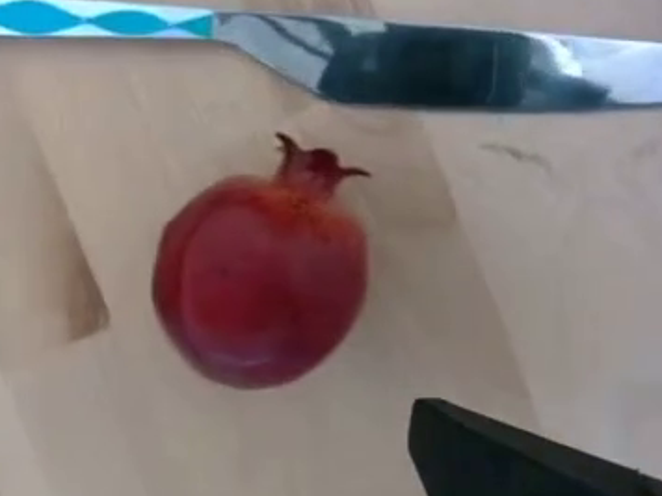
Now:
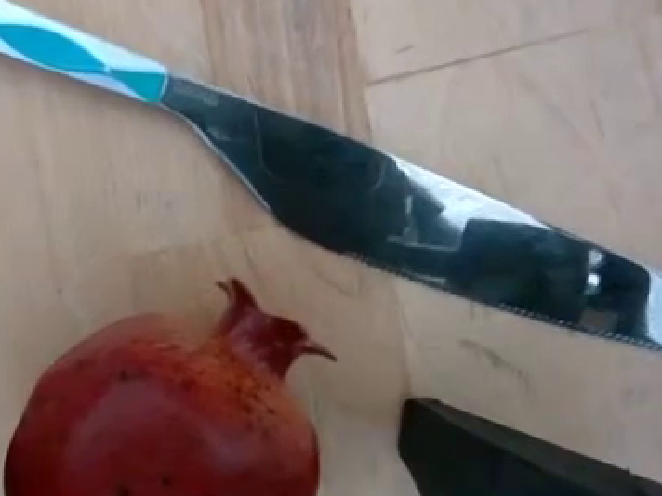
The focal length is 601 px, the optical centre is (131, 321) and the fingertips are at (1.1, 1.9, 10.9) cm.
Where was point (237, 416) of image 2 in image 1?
[301, 215]
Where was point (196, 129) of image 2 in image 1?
[239, 45]
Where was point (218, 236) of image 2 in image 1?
[276, 120]
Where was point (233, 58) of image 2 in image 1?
out of view
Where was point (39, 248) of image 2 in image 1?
[151, 163]
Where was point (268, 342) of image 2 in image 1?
[314, 171]
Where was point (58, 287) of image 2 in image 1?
[170, 185]
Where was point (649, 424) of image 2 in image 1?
out of view
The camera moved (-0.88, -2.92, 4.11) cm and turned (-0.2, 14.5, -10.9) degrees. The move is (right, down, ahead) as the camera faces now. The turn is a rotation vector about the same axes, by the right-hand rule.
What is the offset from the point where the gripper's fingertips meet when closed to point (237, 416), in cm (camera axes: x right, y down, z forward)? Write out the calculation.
Same point in image 1: (301, 215)
Lens distortion: small
With the camera's turn undone = (301, 215) rotated by (0.2, -14.5, 10.9) degrees = (162, 236)
Disparity in y = 236 - 416 = -180 px
Pixels from centre = 236 - 321 = -85 px
Depth = (focal length * move down - pixels from centre * move ahead) / disparity = (601 * (-2.92) - (-85) * 4.11) / (-180) = (-1754.92 - (-349.35)) / (-180) = -1405.57 / (-180) = 7.8 cm
Right of the camera = (x - centre x) * depth / focal length = (237 - 131) * 7.8 / 601 = 1.4 cm
Down from the camera = (y - centre y) * depth / focal length = (416 - 321) * 7.8 / 601 = 1.2 cm
Offset = (right, down, depth) - fingertips = (1.4, 1.2, 7.8) - (1.1, 1.9, 10.9) = (0.3, -0.7, -3.1) cm
Between the fingers? maybe
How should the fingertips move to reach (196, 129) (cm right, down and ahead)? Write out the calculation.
Same point in image 1: (239, 45)
Lens distortion: small
With the camera's turn undone = (239, 45) rotated by (0.2, -14.5, 10.9) degrees = (136, 60)
Disparity in y = 60 - 129 = -69 px
Pixels from centre = 60 - 321 = -261 px
Depth = (focal length * move down - pixels from centre * move ahead) / disparity = (601 * (-2.92) - (-261) * 4.11) / (-69) = (-1754.92 - (-1072.71)) / (-69) = -682.21 / (-69) = 9.9 cm
Right of the camera = (x - centre x) * depth / focal length = (196 - 131) * 9.9 / 601 = 1.1 cm
Down from the camera = (y - centre y) * depth / focal length = (129 - 321) * 9.9 / 601 = -3.2 cm
Offset = (right, down, depth) - fingertips = (1.1, -3.2, 9.9) - (1.1, 1.9, 10.9) = (0.0, -5.1, -1.0) cm
Between the fingers? no
